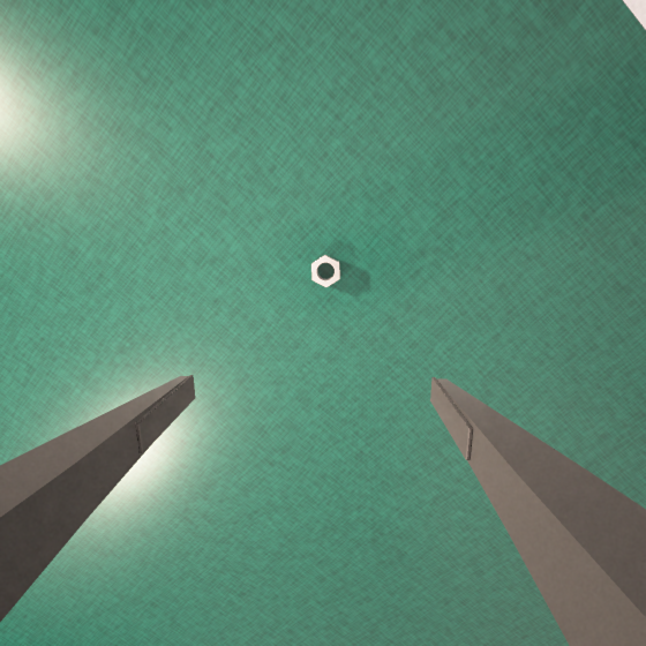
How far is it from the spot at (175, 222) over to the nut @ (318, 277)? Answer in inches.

approximately 4.3 in

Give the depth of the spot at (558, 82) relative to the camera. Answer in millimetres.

approximately 211 mm

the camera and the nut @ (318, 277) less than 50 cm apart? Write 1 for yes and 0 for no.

1

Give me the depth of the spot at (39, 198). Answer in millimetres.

approximately 248 mm

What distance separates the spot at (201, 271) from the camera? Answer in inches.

approximately 10.0 in

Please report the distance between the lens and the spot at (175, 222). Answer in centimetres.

approximately 24.6 cm

